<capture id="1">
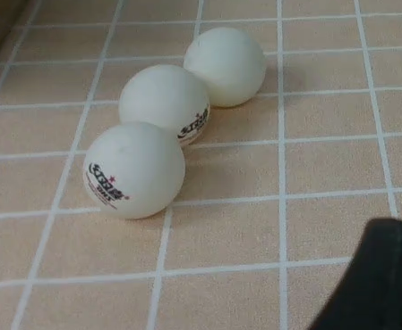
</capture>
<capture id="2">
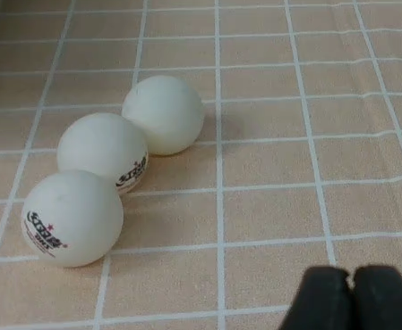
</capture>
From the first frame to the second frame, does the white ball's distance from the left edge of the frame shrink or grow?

Shrink

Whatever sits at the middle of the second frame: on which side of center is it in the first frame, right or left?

Right

